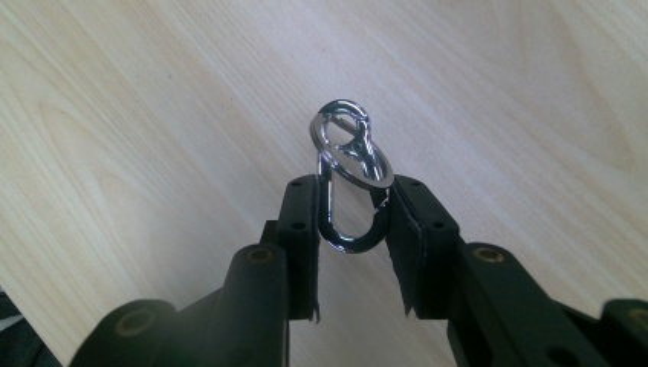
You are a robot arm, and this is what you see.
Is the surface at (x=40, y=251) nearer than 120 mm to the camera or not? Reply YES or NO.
NO
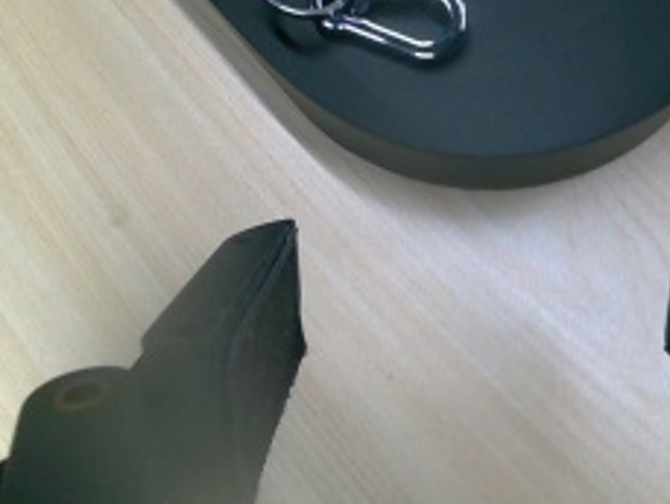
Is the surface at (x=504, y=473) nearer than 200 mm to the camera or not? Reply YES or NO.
YES
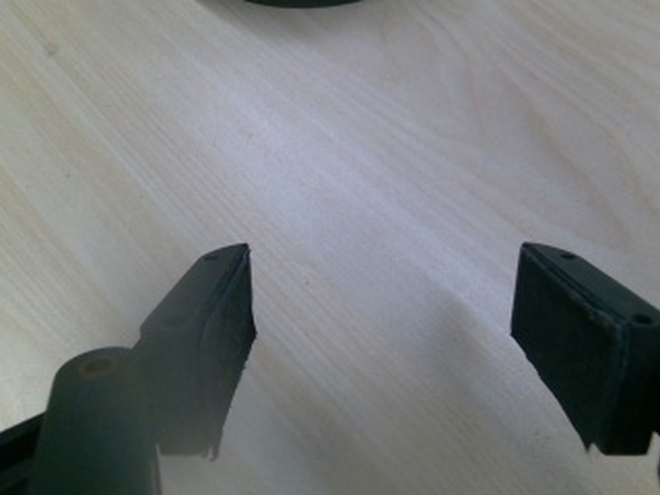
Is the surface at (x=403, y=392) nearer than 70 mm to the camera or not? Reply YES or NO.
NO
